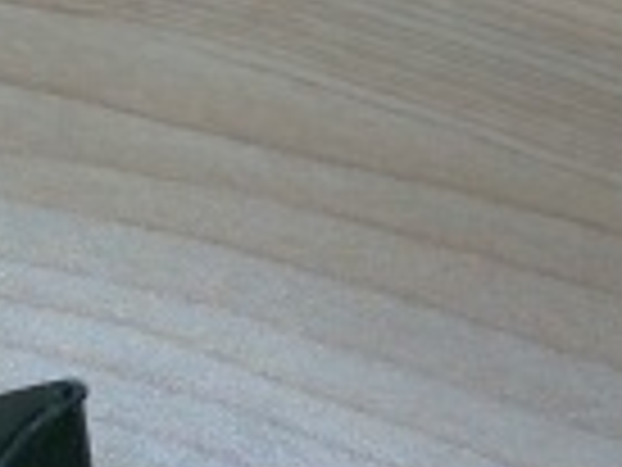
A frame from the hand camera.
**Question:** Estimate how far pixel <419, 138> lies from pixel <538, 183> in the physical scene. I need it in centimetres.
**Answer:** Around 1.6 centimetres.

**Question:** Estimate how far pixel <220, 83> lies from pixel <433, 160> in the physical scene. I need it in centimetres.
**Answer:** Around 3.0 centimetres.

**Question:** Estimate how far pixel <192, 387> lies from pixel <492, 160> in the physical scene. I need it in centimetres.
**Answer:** Around 4.4 centimetres.

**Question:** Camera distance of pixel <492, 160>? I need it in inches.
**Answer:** It's 4.7 inches away.

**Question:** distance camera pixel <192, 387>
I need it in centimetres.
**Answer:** I'd estimate 10.9 centimetres.

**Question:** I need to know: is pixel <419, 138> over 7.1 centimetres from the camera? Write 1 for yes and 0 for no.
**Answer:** 1

